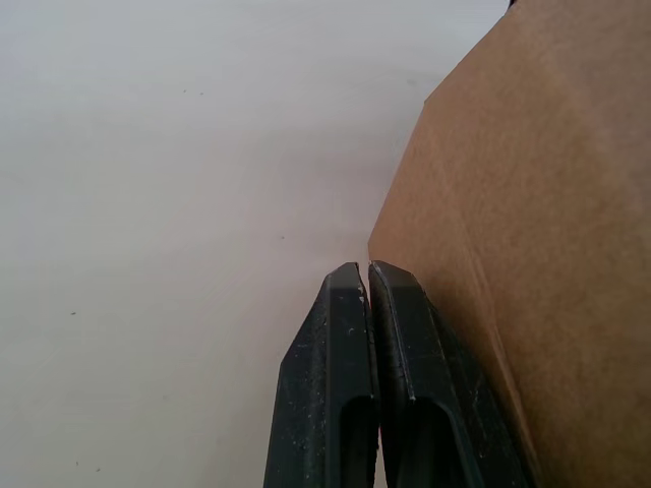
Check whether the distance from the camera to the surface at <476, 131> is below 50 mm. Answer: No
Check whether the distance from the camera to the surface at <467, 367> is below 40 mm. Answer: No
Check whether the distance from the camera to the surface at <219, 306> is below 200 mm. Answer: Yes
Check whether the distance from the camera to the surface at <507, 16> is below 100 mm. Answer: Yes
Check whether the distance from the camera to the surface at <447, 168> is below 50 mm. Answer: No
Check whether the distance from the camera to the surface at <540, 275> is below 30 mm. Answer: No
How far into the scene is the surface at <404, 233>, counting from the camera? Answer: Along the camera's viewing axis, the surface at <404, 233> is 109 mm out.
